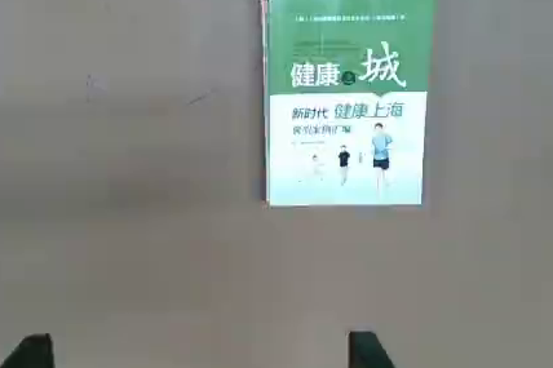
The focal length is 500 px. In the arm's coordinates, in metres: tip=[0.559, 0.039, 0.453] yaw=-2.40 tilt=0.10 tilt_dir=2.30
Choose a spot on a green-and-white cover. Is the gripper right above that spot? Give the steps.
Green-and-white cover: at (348, 47)
Spot straight below the gripper: (227, 124)
Error right in the image ≈ 0.130 m
Error up in the image ≈ 0.087 m
Image right, in the arm's axes = (cos(yaw), sin(yaw)) = (cos(-2.40), sin(-2.40)) = (-0.737, -0.675)
Image up, in the arm's axes = (-sin(yaw), cos(yaw)) = (0.675, -0.737)
Move = error right × image right + error up × image up = 0.130 × (-0.737, -0.675) + 0.087 × (0.675, -0.737) = (-0.037, -0.152) m
Goal = tip + move = (0.559, 0.039) + (-0.037, -0.152) = (0.522, -0.113) m
Distance to move = √((-0.037)² + (-0.152)²) = 0.156 m
Lined up (within 0.02 m)? 0.156 ≥ 0.02, so no
